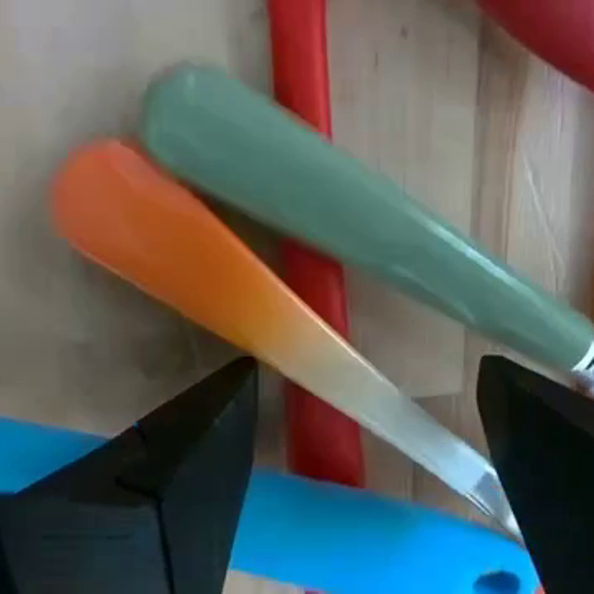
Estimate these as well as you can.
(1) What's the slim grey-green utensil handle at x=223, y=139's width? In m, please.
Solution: About 0.017 metres.
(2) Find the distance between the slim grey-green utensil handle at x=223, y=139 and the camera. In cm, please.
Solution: About 8.8 centimetres from the camera.
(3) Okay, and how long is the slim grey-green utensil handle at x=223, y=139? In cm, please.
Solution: About 9.6 centimetres, I think.
